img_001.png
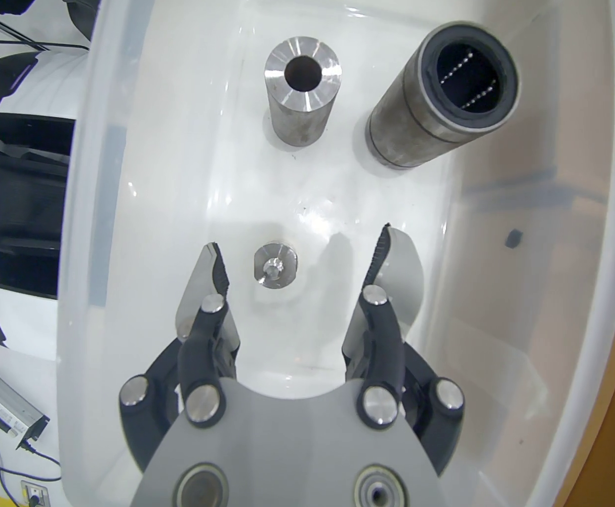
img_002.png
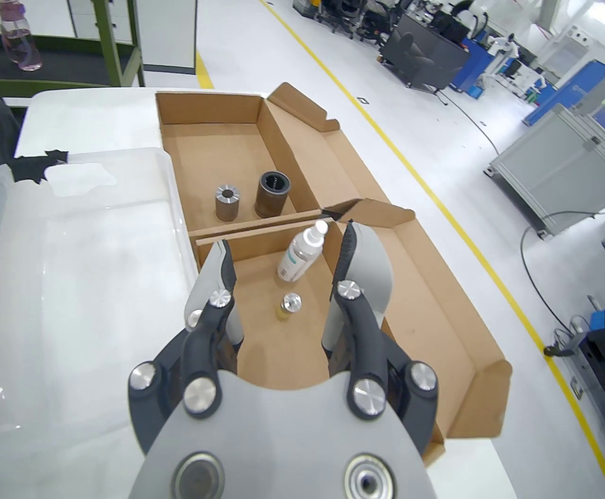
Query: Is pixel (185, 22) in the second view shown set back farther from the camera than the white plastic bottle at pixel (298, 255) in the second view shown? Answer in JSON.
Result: {"result": true}
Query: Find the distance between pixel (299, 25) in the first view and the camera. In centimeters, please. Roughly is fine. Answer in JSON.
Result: {"result_cm": 15}
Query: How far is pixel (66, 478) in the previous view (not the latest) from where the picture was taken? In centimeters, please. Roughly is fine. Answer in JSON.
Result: {"result_cm": 7}
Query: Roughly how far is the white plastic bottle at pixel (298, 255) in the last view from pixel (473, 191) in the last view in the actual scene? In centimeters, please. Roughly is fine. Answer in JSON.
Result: {"result_cm": 250}
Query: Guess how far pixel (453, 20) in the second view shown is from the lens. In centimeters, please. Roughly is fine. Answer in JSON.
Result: {"result_cm": 250}
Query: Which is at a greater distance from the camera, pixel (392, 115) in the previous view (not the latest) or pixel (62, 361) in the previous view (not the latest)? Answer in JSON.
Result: {"result": "pixel (392, 115) in the previous view (not the latest)"}
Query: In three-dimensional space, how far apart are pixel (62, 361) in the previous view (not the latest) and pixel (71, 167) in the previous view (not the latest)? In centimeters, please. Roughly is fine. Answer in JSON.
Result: {"result_cm": 6}
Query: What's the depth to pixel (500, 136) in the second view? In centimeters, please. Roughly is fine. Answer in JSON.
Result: {"result_cm": 341}
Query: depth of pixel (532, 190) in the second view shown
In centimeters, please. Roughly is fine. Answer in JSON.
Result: {"result_cm": 206}
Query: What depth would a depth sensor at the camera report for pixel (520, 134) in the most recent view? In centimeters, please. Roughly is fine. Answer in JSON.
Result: {"result_cm": 401}
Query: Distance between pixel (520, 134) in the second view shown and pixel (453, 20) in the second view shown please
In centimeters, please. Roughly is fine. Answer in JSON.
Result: {"result_cm": 295}
